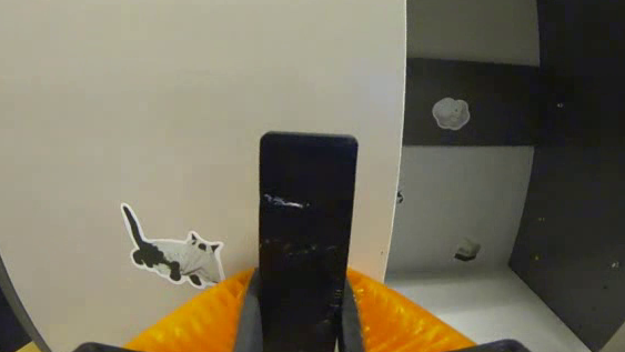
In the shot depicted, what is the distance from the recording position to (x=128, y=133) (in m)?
0.15

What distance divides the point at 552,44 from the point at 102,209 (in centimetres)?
50.1

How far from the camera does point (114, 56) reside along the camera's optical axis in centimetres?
13.7

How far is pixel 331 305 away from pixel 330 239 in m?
0.03

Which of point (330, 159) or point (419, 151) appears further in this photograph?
point (419, 151)

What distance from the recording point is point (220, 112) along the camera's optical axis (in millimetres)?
141

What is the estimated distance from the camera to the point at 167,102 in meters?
0.14

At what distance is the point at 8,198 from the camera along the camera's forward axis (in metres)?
0.17

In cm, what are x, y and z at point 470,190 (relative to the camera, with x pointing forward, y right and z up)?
(46.8, 21.7, -3.0)

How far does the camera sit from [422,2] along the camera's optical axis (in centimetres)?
39.0

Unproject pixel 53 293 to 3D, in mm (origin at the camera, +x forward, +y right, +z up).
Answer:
(185, -171, -103)

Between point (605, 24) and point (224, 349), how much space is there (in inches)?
16.34

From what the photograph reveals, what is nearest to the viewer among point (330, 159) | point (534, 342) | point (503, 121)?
point (330, 159)

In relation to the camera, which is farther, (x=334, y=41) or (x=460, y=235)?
(x=460, y=235)

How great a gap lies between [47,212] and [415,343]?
19.5cm

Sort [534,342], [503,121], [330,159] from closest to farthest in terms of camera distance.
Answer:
1. [330,159]
2. [534,342]
3. [503,121]

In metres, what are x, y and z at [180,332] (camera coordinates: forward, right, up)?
(0.097, -0.040, -0.057)

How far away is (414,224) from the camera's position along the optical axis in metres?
0.49

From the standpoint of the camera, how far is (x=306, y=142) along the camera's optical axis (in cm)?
10.8

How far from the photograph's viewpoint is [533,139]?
43.3 centimetres

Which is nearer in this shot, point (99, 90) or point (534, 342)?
point (99, 90)

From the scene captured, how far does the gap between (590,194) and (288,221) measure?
363mm

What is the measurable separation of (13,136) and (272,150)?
6.53 inches
